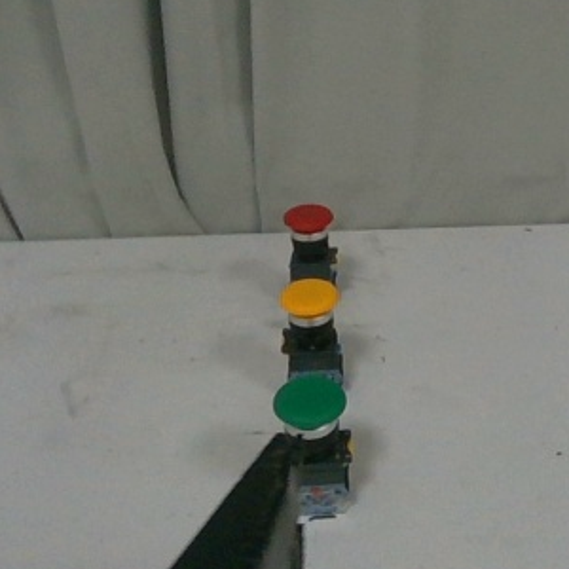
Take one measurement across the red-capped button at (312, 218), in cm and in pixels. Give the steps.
True span: about 3.6 cm
Edge pixels: (285, 223), (332, 215)
Span in pixels = sqrt((332 - 285)^2 + (223 - 215)^2) = 48 px
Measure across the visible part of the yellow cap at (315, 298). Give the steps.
True span: about 3.6 cm
Edge pixels: (281, 298), (338, 298)
Span in pixels = 338 - 281 = 57 px
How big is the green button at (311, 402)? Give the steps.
True span: about 3.8 cm
Edge pixels: (274, 402), (346, 402)
Span in pixels = 346 - 274 = 72 px
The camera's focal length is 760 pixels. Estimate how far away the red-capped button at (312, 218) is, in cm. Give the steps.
Distance = focal length * true span / span in pixels = 760 * 3.6 / 48 = 57.0 cm
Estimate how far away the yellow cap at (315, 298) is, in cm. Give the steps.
Distance = focal length * true span / span in pixels = 760 * 3.6 / 57 = 48.0 cm
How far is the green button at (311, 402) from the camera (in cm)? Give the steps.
Distance = focal length * true span / span in pixels = 760 * 3.8 / 72 = 40.1 cm
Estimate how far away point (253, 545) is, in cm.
7.6
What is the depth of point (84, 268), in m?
0.668
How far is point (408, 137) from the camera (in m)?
0.650
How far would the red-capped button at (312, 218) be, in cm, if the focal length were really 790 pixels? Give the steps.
Distance = focal length * true span / span in pixels = 790 * 3.6 / 48 = 59.2 cm
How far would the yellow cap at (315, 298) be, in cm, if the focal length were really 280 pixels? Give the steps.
Distance = focal length * true span / span in pixels = 280 * 3.6 / 57 = 17.7 cm
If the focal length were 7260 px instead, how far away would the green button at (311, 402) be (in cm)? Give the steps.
Distance = focal length * true span / span in pixels = 7260 * 3.8 / 72 = 383.2 cm
